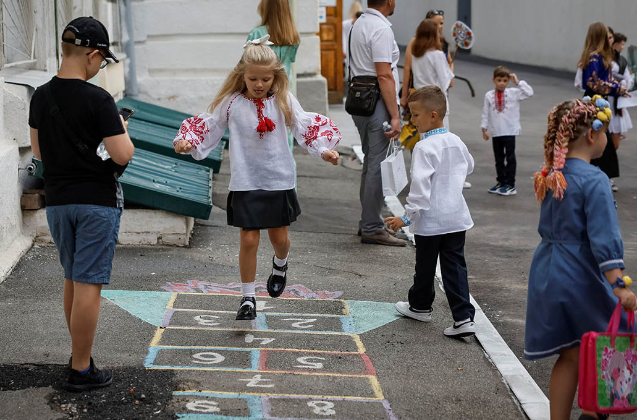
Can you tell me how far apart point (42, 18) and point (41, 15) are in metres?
0.03

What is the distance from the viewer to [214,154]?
369 inches

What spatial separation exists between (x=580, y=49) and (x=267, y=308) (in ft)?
76.9

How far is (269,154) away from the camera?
5.18 m

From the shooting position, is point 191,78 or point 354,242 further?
point 191,78

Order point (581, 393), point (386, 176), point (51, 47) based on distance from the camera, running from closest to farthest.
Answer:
point (581, 393), point (386, 176), point (51, 47)

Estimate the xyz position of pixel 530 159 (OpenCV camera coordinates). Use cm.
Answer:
(296, -70, 1265)

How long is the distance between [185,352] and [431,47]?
5774 mm

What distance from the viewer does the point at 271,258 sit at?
23.1ft

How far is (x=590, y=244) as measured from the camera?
372cm

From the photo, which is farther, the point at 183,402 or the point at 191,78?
the point at 191,78

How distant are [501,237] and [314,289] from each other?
2.71m

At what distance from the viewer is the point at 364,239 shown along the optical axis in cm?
759

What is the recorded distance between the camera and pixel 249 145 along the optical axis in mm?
5170

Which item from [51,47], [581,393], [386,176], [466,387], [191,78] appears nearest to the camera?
[581,393]

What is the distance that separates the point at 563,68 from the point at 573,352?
84.3 feet

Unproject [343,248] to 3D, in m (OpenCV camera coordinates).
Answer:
(0.21, 0.32, 7.43)

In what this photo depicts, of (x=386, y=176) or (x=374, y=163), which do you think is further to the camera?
(x=374, y=163)

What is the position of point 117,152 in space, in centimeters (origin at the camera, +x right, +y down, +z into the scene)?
(-88, -25, 394)

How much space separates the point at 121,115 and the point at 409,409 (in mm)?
1899

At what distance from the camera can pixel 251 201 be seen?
5.18 m

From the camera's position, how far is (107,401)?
408cm

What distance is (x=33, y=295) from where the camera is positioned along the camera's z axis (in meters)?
5.62
